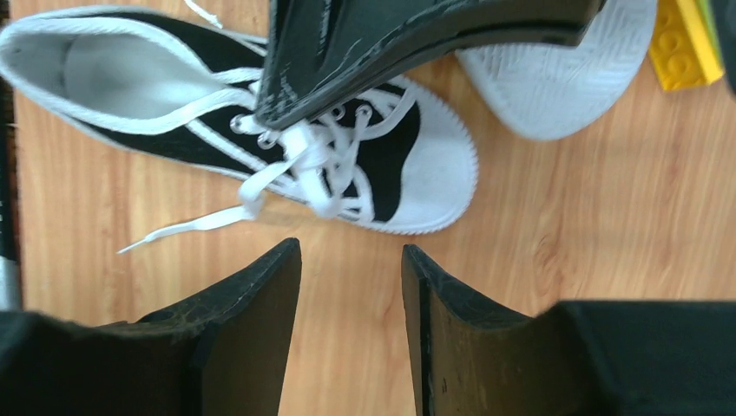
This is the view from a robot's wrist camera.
**Question:** If this picture were projected onto a screen, which side would the shoe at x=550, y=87 be on for the audience in front: left or right?
**Answer:** Right.

**Question:** If every pixel's x is replaced by the image width minus x, which side of the coloured toy block at x=683, y=55 does the shoe land on, left or right?
**Answer:** Right.

**Question:** Would you disagree or agree that, from the camera's view, the coloured toy block at x=683, y=55 is not on the gripper's left?
**Answer:** Agree.

